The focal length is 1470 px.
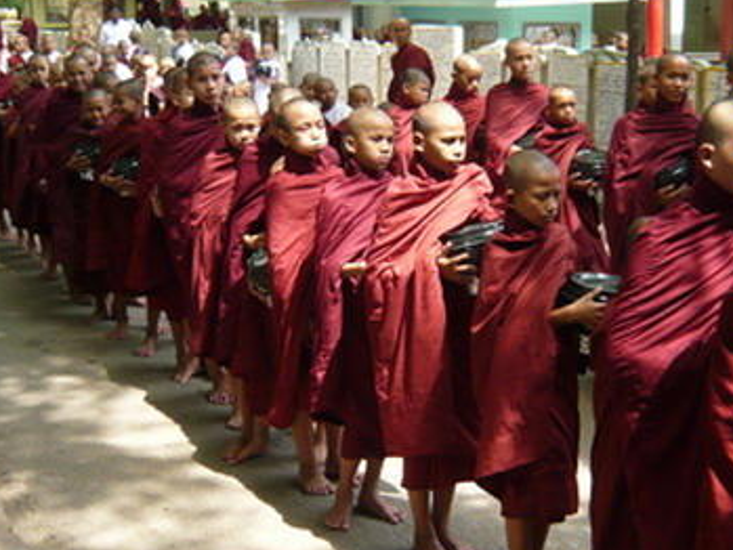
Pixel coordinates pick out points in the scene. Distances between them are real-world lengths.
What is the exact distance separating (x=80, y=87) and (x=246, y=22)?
57.2ft

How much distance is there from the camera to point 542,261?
4.88m

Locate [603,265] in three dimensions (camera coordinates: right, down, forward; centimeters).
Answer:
(97, -4, 597)

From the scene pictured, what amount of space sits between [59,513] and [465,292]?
2.26 m

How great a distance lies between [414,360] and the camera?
214 inches

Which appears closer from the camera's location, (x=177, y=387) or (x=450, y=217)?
(x=450, y=217)

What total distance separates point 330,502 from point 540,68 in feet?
32.6

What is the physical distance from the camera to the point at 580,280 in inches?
184

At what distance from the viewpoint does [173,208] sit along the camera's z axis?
8.15 m

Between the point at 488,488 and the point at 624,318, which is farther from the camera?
the point at 488,488

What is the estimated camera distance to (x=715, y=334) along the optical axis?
3730 mm

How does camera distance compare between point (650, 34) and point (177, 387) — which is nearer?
point (177, 387)

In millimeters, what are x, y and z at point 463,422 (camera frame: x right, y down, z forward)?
(360, 551, 5483)

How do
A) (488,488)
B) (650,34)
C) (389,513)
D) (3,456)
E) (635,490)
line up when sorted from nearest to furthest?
(635,490) → (488,488) → (389,513) → (3,456) → (650,34)

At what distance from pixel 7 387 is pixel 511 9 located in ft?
36.5

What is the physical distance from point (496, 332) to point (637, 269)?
0.75 metres

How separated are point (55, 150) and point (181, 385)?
2859 millimetres

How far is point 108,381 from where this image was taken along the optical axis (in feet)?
29.0

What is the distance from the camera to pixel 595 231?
7840 millimetres

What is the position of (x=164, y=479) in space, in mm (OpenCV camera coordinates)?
(-932, 953, 6985)

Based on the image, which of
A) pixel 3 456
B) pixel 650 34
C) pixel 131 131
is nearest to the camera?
pixel 3 456

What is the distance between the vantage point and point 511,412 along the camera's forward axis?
4805mm

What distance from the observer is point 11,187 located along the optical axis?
1212 cm
